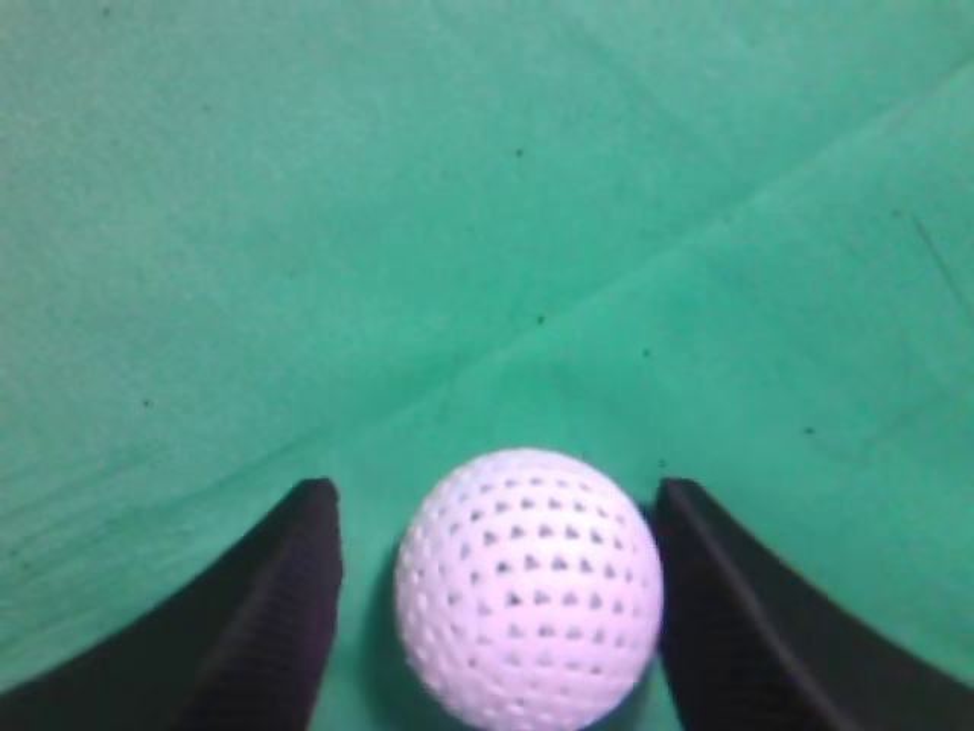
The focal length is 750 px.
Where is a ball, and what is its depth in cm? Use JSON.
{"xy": [531, 585], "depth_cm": 9.8}
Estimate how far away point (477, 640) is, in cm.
9.8
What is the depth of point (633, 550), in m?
0.105
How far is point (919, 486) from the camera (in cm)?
14.2
